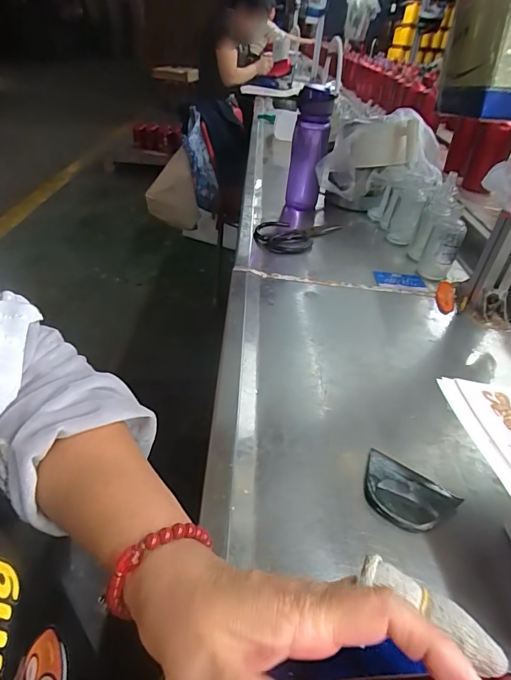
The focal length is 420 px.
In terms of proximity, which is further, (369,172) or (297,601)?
(369,172)

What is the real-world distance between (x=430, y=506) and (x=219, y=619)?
0.246 metres

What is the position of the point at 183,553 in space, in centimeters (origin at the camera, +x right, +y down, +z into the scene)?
(-3.6, 10.7, 20.9)

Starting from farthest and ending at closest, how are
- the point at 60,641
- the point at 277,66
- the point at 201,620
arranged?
1. the point at 277,66
2. the point at 60,641
3. the point at 201,620

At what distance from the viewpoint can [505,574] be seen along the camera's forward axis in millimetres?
330

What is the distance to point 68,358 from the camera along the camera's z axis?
31.5 centimetres

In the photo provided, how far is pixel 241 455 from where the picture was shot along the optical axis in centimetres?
37.2

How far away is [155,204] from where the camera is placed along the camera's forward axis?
1455mm

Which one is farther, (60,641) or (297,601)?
(60,641)

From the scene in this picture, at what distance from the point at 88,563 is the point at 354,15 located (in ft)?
7.147

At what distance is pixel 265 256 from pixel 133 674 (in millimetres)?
586

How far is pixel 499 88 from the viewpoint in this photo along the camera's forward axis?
1.483 ft

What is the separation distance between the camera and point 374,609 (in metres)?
0.171

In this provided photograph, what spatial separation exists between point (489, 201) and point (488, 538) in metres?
0.998

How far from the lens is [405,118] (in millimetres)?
795

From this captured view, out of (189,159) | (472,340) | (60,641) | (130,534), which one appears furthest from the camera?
(189,159)

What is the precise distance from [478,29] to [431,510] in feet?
1.644

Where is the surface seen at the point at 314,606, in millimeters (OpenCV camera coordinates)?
(25, 112, 175)

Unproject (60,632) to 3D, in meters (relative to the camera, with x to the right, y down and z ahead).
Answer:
(-0.125, 0.188, 0.269)

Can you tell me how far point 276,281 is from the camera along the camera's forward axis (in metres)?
0.652

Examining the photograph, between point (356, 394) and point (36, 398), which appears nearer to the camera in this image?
point (36, 398)

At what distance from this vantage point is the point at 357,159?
0.855 metres

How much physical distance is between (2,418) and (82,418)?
0.180ft
